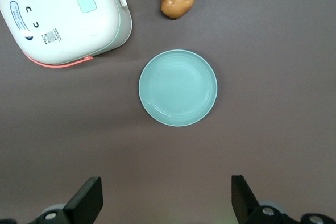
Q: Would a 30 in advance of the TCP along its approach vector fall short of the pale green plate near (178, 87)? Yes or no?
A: no
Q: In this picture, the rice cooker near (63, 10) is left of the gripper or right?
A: left
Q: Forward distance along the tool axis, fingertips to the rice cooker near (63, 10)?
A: about 22 cm
